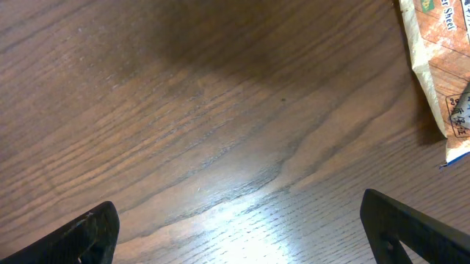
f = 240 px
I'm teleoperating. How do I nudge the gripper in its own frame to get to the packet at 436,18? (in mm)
124 millimetres to the right, 74 millimetres up and 89 millimetres forward.
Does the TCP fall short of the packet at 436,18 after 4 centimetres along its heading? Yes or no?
Yes.
